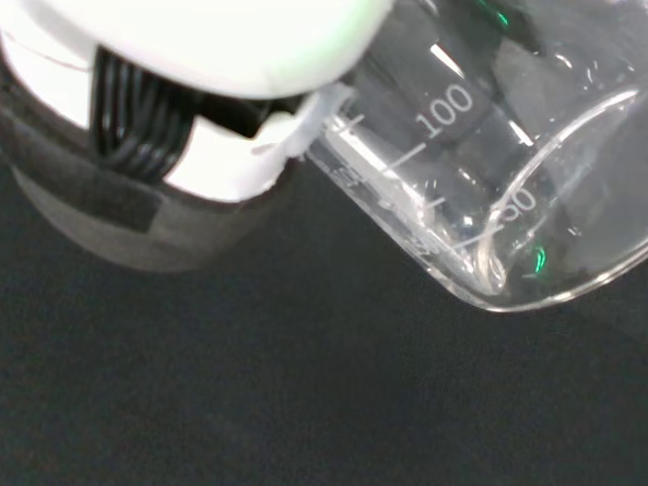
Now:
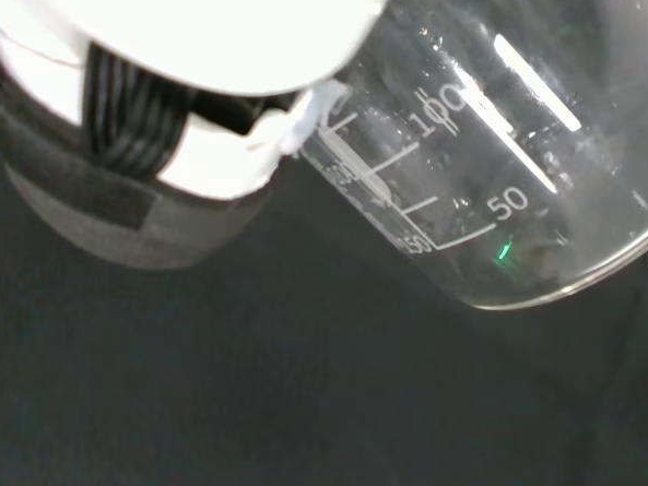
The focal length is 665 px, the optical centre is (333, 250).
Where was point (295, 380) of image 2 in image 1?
[380, 394]
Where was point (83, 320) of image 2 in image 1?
[151, 348]
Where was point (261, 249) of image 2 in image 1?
[327, 256]
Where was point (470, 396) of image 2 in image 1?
[589, 398]
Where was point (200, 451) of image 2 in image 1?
[284, 479]
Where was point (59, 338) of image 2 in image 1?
[128, 368]
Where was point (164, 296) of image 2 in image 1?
[230, 316]
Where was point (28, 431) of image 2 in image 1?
[105, 468]
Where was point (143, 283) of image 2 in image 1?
[208, 304]
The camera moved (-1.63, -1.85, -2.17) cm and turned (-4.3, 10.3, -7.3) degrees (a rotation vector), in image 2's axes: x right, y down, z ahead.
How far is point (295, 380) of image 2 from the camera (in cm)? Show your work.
Same point in image 1: (380, 394)
Lens distortion: small
Corrected for the turn = (380, 394) rotated by (4.3, -10.3, 7.3) degrees = (245, 340)
Parallax in x = 245 - 295 = -50 px
Pixels from centre = 245 - 333 = -88 px
Depth = (focal length * move right - pixels from centre * move ahead) / parallax = (665 * (-1.63) - (-88) * (-2.17)) / (-50) = (-1083.95 - 190.96) / (-50) = -1274.91 / (-50) = 25.5 cm
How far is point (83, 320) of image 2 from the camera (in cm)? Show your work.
Same point in image 1: (151, 348)
Lens distortion: small
Corrected for the turn = (151, 348) rotated by (4.3, -10.3, 7.3) degrees = (8, 269)
Parallax in x = 8 - 83 = -75 px
Pixels from centre = 8 - 333 = -325 px
Depth = (focal length * move right - pixels from centre * move ahead) / parallax = (665 * (-1.63) - (-325) * (-2.17)) / (-75) = (-1083.95 - 705.25) / (-75) = -1789.2 / (-75) = 23.9 cm
